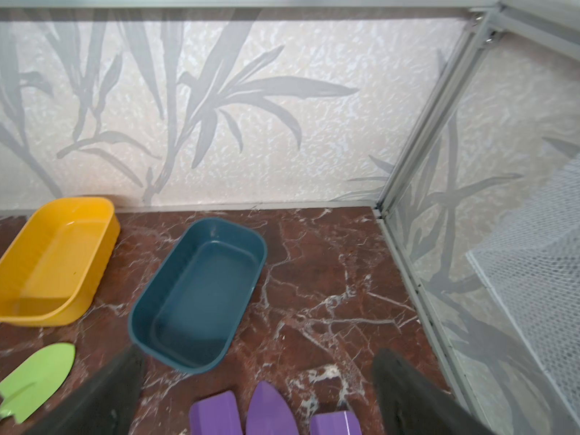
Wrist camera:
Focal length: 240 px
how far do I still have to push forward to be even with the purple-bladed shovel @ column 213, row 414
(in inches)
Approx. 5 in.
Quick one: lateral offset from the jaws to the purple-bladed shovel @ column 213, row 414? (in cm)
Left: 6 cm.
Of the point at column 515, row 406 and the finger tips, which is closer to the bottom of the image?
The point at column 515, row 406.
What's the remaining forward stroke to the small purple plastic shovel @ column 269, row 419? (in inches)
Approx. 5 in.
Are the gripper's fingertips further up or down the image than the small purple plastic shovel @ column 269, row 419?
Up.
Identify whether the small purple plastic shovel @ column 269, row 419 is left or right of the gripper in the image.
Right.
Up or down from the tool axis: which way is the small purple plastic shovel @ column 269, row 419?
Down.
